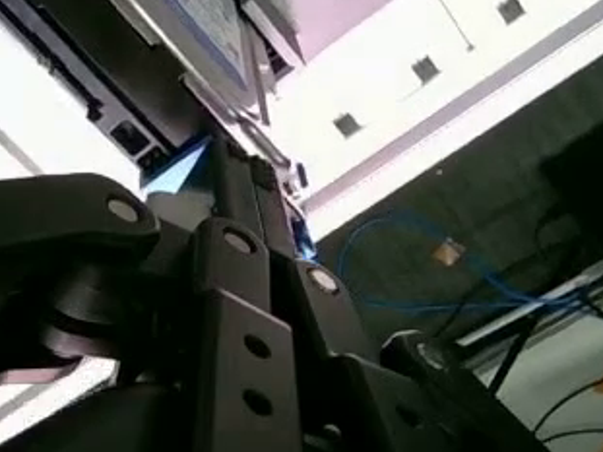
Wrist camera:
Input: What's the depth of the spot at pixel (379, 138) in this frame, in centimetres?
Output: 35.0
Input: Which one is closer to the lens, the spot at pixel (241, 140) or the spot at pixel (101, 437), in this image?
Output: spot at pixel (101, 437)
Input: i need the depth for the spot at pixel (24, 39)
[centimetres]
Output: 15.3
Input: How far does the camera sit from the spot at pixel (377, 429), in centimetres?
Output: 9.1
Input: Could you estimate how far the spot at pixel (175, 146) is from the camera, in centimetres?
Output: 16.9
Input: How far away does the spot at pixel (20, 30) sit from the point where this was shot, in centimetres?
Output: 15.1
